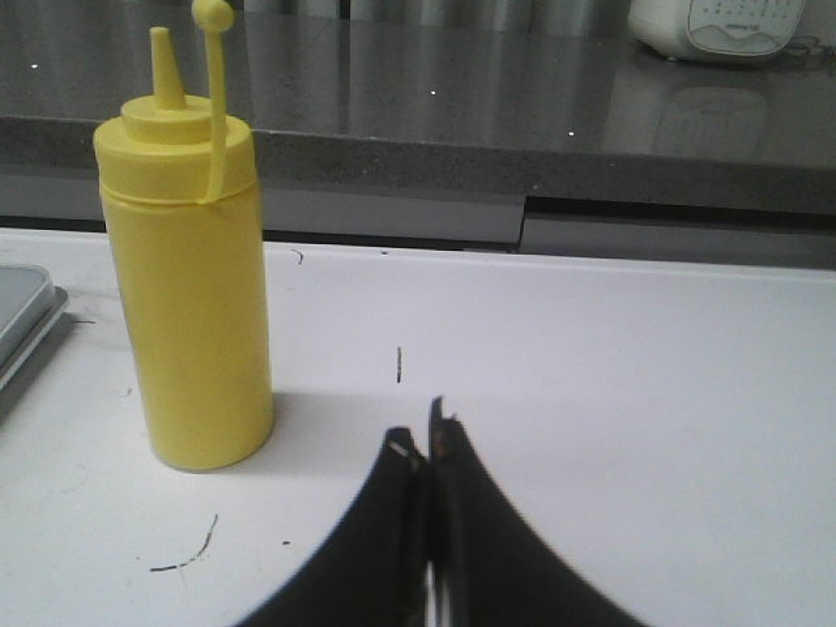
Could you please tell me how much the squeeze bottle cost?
Sorry, the photo can't show that.
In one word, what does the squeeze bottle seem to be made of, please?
Plastic.
Is the bottle at x=187, y=274 leftward or rightward of the gripper? Tell me briefly.
Confirmed: left.
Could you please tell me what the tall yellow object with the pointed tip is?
It is a squeeze bottle, like those used for sauces.
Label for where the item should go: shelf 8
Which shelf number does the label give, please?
Shelf 8.
How far forward, along the gripper's axis, is the bottle at x=187, y=274 from the tips of the jaws (inches)? Tell me briefly.
About 5.8 inches along the axis.
